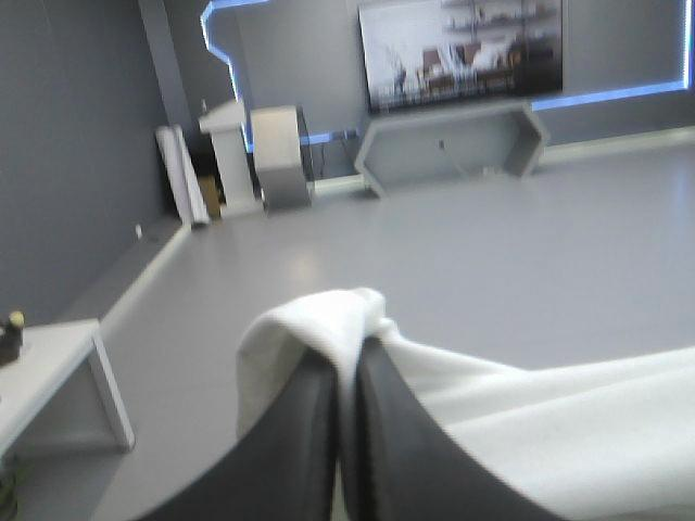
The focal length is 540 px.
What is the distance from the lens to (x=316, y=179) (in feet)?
19.51

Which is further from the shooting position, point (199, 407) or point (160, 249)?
point (160, 249)

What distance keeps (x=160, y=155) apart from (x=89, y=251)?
1.89 m

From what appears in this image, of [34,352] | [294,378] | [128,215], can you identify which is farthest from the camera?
[128,215]

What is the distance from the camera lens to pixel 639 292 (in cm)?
272.1

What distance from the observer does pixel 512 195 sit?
179.65 inches

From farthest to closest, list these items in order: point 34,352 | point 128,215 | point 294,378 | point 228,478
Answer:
point 128,215, point 34,352, point 294,378, point 228,478

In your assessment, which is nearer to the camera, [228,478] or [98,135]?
[228,478]

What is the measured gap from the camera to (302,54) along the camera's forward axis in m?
5.53

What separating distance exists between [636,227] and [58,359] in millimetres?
3371

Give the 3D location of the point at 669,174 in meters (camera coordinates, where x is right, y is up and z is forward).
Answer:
(2.686, 0.491, 4.473)

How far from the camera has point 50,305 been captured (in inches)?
126.86

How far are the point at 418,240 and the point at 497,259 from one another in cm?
69.7

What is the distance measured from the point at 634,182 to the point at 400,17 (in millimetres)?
2637

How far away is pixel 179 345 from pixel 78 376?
0.85 m

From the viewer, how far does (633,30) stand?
5.27m

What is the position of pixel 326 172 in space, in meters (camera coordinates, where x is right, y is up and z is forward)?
(-0.188, 0.683, 5.927)

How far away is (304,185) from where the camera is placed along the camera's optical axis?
5410 mm

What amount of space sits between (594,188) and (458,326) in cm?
243.0

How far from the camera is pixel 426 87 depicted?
548.3 cm

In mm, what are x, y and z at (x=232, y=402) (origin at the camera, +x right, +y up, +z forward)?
(-496, -760, 2427)

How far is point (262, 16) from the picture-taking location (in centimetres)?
541.9
